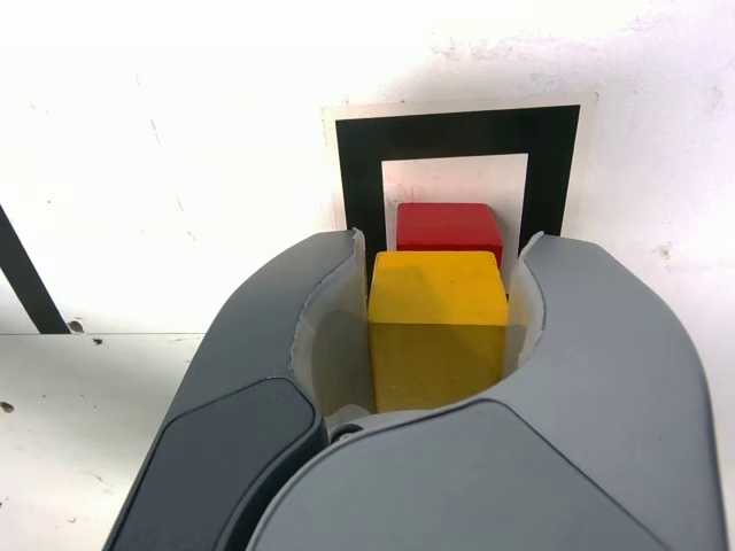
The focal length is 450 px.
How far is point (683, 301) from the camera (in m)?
0.217
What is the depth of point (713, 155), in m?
0.181
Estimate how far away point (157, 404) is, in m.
0.285
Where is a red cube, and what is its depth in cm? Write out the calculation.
Pixel: (448, 225)
Opposite edges: (397, 232), (501, 236)
Size in pixels = √((501 - 397)² + (236 - 232)²) = 104 px
Physical size ≈ 3.9 cm
Depth = focal length × physical size / size in pixels = 450 × 3.9 / 104 = 16.9 cm
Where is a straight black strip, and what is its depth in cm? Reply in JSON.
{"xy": [25, 277], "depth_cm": 24.0}
